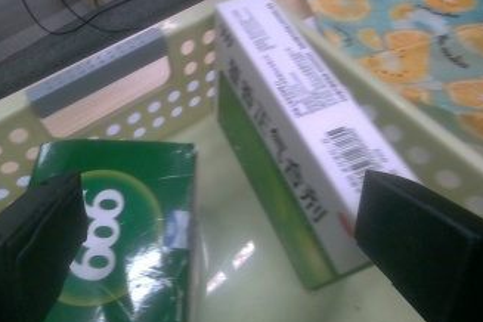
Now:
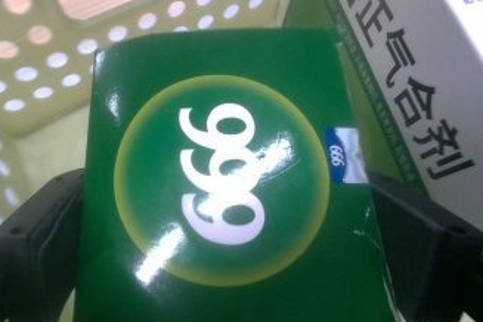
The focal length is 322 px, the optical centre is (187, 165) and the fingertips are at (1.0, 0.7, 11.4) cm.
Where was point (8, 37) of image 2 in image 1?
[10, 159]
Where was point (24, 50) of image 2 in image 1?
[22, 166]
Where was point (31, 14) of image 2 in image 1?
[28, 140]
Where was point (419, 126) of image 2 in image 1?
[300, 188]
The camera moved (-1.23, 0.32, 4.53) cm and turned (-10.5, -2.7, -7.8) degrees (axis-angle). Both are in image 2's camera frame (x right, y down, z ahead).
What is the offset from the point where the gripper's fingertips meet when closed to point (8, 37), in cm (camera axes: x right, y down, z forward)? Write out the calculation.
Match in image 1: (10, 159)
Lens distortion: small
With the camera's turn undone = (10, 159) rotated by (10.5, 2.7, 7.8) degrees = (31, 77)
Parallax in y = 77 − 37 = 40 px
Pixels from centre = 77 − 165 = -88 px
Depth = (focal length × move down − pixels from centre × move ahead) ÷ parallax = (322 × 0.32 − (-88) × 4.53) ÷ 40 = (103.04 − (-398.64)) ÷ 40 = 501.68 ÷ 40 = 12.5 cm
Right of the camera = (x − centre x) × depth ÷ focal length = (8 − 187) × 12.5 ÷ 322 = -6.9 cm
Down from the camera = (y − centre y) × depth ÷ focal length = (37 − 165) × 12.5 ÷ 322 = -5.0 cm
From the fingertips = (right, down, depth) − fingertips = (-6.9, -5.0, 12.5) − (1.0, 0.7, 11.4) = (-7.9, -5.7, 1.1) cm
If I closed now, would that point be between the fingertips? no
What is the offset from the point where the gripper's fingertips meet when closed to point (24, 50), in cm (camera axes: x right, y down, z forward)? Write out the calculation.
Match in image 1: (22, 166)
Lens distortion: small
With the camera's turn undone = (22, 166) rotated by (10.5, 2.7, 7.8) degrees = (43, 86)
Parallax in y = 86 − 50 = 36 px
Pixels from centre = 86 − 165 = -79 px
Depth = (focal length × move down − pixels from centre × move ahead) ÷ parallax = (322 × 0.32 − (-79) × 4.53) ÷ 36 = (103.04 − (-357.87)) ÷ 36 = 460.91 ÷ 36 = 12.8 cm
Right of the camera = (x − centre x) × depth ÷ focal length = (24 − 187) × 12.8 ÷ 322 = -6.5 cm
Down from the camera = (y − centre y) × depth ÷ focal length = (50 − 165) × 12.8 ÷ 322 = -4.6 cm
From the fingertips = (right, down, depth) − fingertips = (-6.5, -4.6, 12.8) − (1.0, 0.7, 11.4) = (-7.5, -5.3, 1.4) cm
If I closed now, would that point be between the fingertips? no
